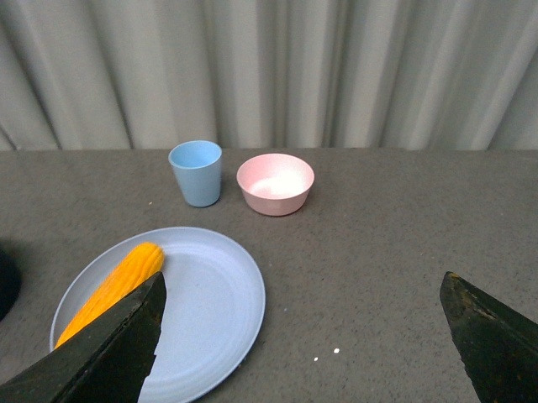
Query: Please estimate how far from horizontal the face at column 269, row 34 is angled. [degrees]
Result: Roughly 90 degrees.
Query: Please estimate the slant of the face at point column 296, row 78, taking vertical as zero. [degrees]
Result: Roughly 0 degrees.
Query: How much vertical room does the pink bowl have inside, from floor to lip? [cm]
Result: Roughly 4.3 centimeters.
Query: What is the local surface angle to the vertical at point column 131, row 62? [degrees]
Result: Roughly 0 degrees.
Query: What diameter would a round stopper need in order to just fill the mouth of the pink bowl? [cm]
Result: Roughly 11.0 centimeters.
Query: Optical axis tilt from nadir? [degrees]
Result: Roughly 51 degrees.
